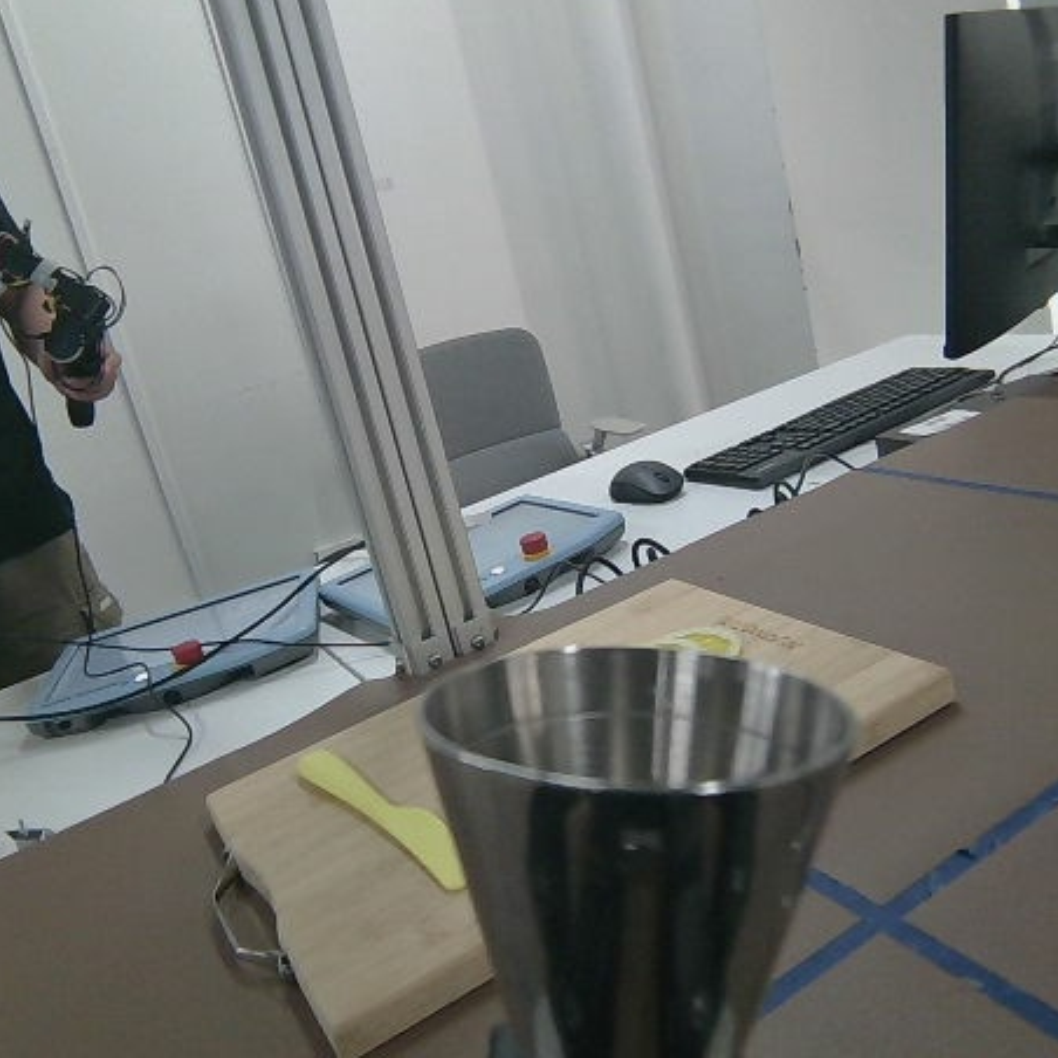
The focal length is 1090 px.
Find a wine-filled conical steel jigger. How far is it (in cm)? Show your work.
Position in the image: (635, 794)
Opposite edges: (462, 853), (811, 853)
Apparent span = 811 - 462 = 349 px
True span ≈ 6.2 cm
Distance = focal length × true span / apparent span = 1090 × 6.2 / 349 = 19.4 cm
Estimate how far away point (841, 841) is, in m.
0.459
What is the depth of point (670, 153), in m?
2.723
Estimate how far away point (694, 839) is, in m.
0.180
